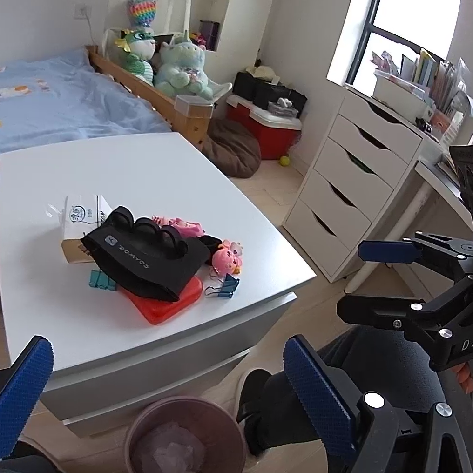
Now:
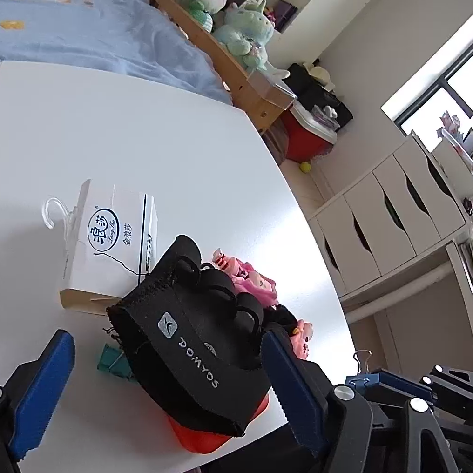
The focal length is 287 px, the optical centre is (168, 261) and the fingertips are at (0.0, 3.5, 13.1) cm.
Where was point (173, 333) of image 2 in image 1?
[115, 243]
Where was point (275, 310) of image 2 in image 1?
[200, 237]
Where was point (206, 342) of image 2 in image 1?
[141, 250]
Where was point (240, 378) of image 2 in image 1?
[166, 264]
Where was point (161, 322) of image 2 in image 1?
[106, 239]
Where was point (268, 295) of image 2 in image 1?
[192, 230]
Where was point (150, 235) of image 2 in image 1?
[102, 211]
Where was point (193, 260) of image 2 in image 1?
[126, 215]
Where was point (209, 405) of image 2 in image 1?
[145, 277]
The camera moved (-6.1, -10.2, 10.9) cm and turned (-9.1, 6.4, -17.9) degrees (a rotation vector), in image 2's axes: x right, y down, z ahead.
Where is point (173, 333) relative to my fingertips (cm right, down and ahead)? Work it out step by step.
Match in image 1: (115, 243)
Lens distortion: small
Without the rotation = (115, 243) rotated by (9.1, -6.4, 17.9) degrees = (95, 174)
Shift in y = 174 - 333 = -159 px
Pixels from centre = 174 - 261 = -87 px
Depth = (focal length * move down - pixels from centre * move ahead) / shift = (287 * (-10.2) - (-87) * 10.9) / (-159) = (-2927.4 - (-948.3)) / (-159) = -1979.1 / (-159) = 12.4 cm
Right of the camera = (x - centre x) * depth / focal length = (173 - 168) * 12.4 / 287 = 0.2 cm
Down from the camera = (y - centre y) * depth / focal length = (333 - 261) * 12.4 / 287 = 3.1 cm
From the fingertips = (right, down, depth) - fingertips = (0.2, 3.1, 12.4) - (0.0, 3.5, 13.1) = (0.2, -0.4, -0.7) cm
Is that point where the fingertips would close? yes
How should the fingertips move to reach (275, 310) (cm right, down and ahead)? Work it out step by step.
Match in image 1: (200, 237)
Lens distortion: small
Without the rotation = (200, 237) rotated by (9.1, -6.4, 17.9) degrees = (182, 197)
Shift in y = 197 - 310 = -113 px
Pixels from centre = 197 - 261 = -64 px
Depth = (focal length * move down - pixels from centre * move ahead) / shift = (287 * (-10.2) - (-64) * 10.9) / (-113) = (-2927.4 - (-697.6)) / (-113) = -2229.8 / (-113) = 19.7 cm
Right of the camera ≈ 7.8 cm
Down from the camera ≈ 3.6 cm
From the fingertips = (right, down, depth) - fingertips = (7.8, 3.6, 19.7) - (0.0, 3.5, 13.1) = (7.8, 0.1, 6.6) cm
Is that point where the fingertips would close? no
